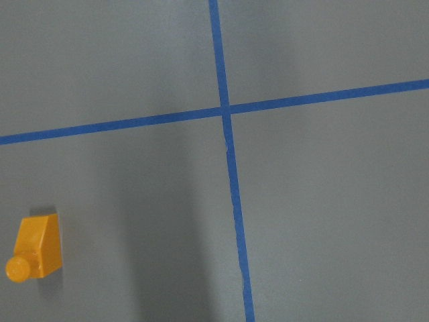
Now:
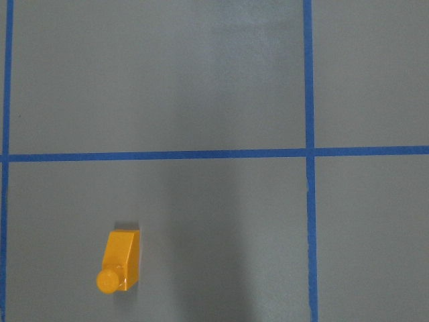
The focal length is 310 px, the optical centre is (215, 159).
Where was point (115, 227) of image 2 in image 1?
[30, 213]
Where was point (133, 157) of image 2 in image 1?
[40, 136]
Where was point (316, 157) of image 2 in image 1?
[231, 115]
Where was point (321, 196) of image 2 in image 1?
[241, 155]
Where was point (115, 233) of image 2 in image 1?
[28, 218]
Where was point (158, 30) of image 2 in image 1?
out of view
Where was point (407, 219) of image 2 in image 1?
[329, 167]
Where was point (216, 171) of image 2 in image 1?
[131, 141]
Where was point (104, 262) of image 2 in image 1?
[16, 250]
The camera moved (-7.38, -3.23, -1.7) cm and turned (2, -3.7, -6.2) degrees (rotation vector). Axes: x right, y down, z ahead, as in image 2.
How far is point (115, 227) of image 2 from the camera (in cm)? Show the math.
In image 1: (30, 213)
Lens distortion: small
Corrected for the turn = (30, 213) rotated by (-2, 3.7, 6.2) degrees = (50, 203)
Parallax in x = 50 − 115 = -65 px
Pixels from centre = 50 − 215 = -165 px
Depth = (focal length × move right − pixels from centre × move ahead) / parallax = (310 × (-7.38) − (-165) × (-1.7)) / (-65) = (-2287.8 − 280.5) / (-65) = -2568.3 / (-65) = 39.5 cm
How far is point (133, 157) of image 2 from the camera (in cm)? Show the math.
In image 1: (40, 136)
Lens distortion: small
Corrected for the turn = (40, 136) rotated by (-2, 3.7, 6.2) degrees = (69, 130)
Parallax in x = 69 − 133 = -64 px
Pixels from centre = 69 − 215 = -146 px
Depth = (focal length × move right − pixels from centre × move ahead) / parallax = (310 × (-7.38) − (-146) × (-1.7)) / (-64) = (-2287.8 − 248.2) / (-64) = -2536 / (-64) = 39.6 cm
